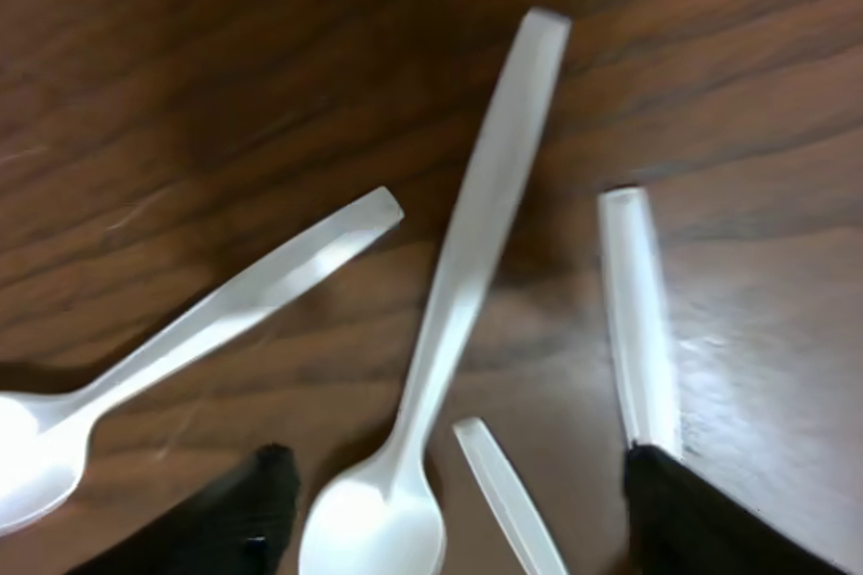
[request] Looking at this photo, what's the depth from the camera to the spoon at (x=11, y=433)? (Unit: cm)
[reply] Somewhere near 13.6 cm.
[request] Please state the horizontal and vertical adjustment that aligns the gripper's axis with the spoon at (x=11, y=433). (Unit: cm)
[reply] You'd move 11.7 cm left and 2.2 cm down.
